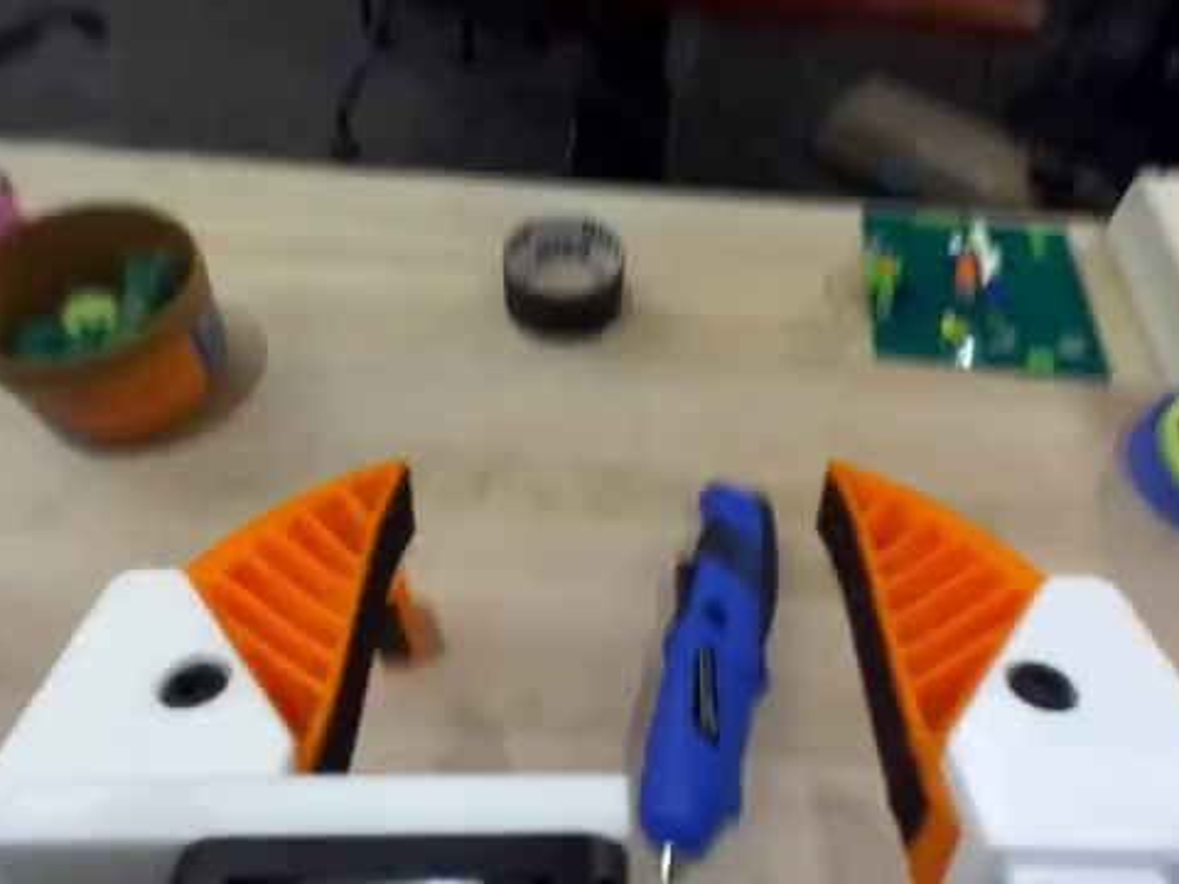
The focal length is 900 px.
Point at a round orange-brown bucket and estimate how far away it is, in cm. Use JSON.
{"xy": [116, 394], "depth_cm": 50.4}
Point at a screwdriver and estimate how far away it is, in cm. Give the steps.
Position in the image: (725, 578)
Endpoints: (662, 677), (759, 694)
Apparent size = sqrt((759 - 662)^2 + (694 - 677)^2) = 98 px
True size: about 4.9 cm
Depth = focal length * true size / apparent size = 900 * 4.9 / 98 = 45.0 cm
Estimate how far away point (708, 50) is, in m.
2.278
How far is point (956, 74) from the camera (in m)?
2.261
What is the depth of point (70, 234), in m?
0.565
